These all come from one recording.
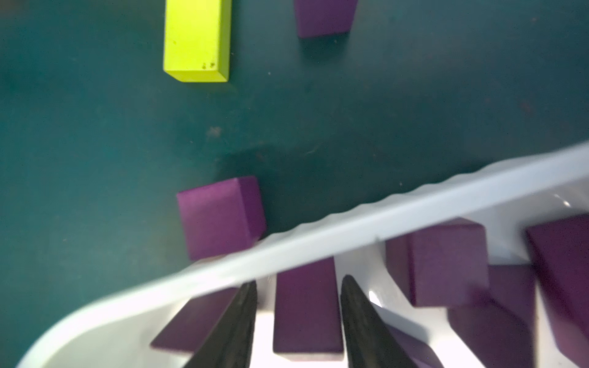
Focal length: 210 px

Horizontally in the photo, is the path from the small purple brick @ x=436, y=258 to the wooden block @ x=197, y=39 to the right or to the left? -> Left.
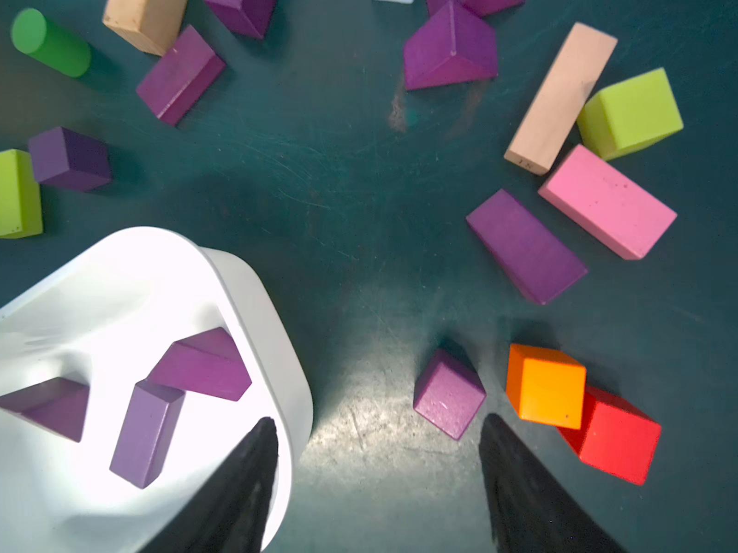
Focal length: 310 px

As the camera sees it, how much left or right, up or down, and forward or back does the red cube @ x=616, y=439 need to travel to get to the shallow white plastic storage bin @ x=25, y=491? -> 341 millimetres to the left; 58 millimetres down; 49 millimetres forward.
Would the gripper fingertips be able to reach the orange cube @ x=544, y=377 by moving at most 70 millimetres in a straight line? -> No.
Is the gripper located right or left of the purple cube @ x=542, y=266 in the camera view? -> Left.
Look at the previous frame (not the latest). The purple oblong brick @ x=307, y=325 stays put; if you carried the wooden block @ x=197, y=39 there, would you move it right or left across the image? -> Right.
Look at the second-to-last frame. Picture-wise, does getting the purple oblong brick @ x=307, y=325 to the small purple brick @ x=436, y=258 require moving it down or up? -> Up.
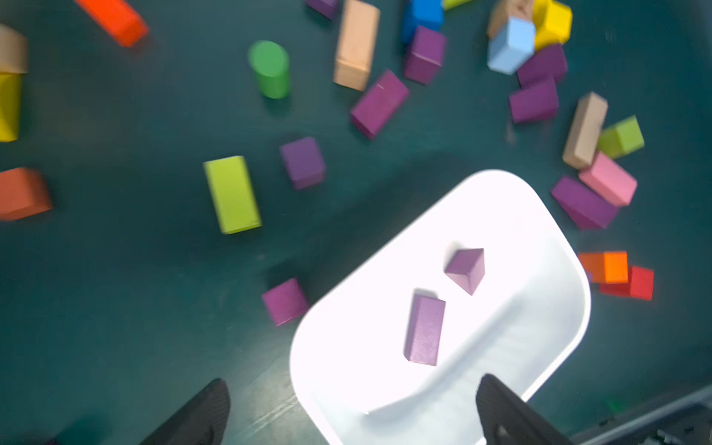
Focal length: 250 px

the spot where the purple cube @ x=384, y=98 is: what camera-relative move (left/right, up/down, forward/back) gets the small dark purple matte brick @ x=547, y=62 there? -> 181 millimetres to the left; 51 millimetres down; 27 millimetres back.
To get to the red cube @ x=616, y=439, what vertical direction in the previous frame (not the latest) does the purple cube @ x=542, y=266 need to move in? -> Down.
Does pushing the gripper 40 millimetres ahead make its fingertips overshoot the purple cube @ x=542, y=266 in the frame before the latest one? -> No.
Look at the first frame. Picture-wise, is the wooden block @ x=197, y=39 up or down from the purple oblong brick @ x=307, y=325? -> Up.
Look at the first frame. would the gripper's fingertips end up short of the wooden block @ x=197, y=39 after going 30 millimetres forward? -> Yes.
